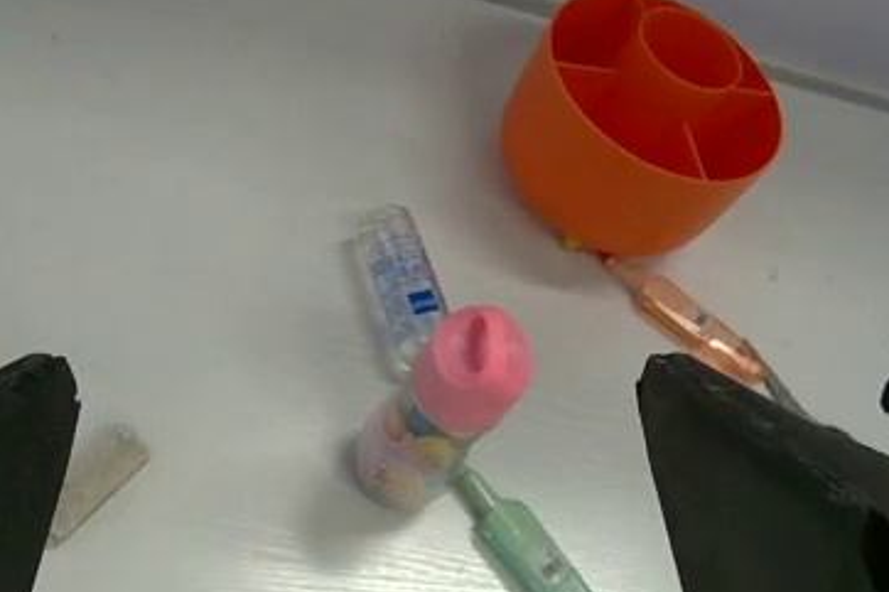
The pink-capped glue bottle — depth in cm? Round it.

About 35 cm.

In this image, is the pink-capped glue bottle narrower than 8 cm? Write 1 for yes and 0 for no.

1

